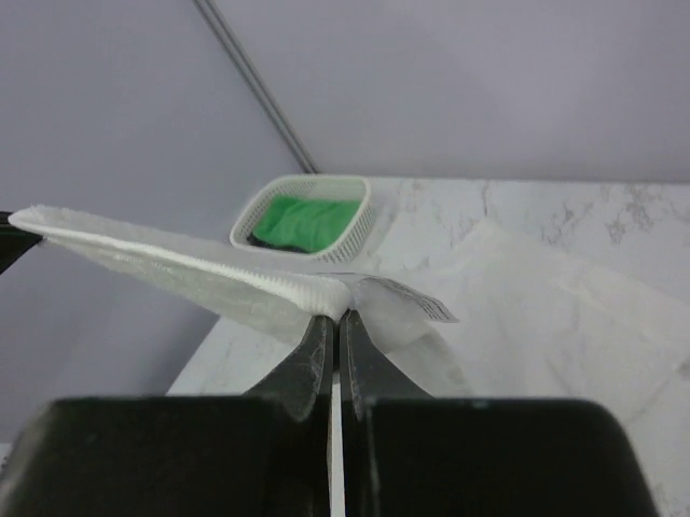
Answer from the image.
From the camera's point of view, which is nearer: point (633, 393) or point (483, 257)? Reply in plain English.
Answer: Point (633, 393), it seems.
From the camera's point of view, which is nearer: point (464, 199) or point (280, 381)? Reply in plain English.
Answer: Point (280, 381), it seems.
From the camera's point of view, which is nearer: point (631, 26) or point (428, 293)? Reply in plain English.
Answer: Point (631, 26), it seems.
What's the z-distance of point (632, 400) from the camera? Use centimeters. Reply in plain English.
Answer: The camera is 52.9 centimetres from point (632, 400).
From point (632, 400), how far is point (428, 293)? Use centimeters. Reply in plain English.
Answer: Just about 34.2 centimetres.
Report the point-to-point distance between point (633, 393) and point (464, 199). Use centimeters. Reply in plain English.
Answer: Around 47.2 centimetres.
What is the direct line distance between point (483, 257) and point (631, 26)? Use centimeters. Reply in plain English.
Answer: Roughly 39.5 centimetres in a straight line.
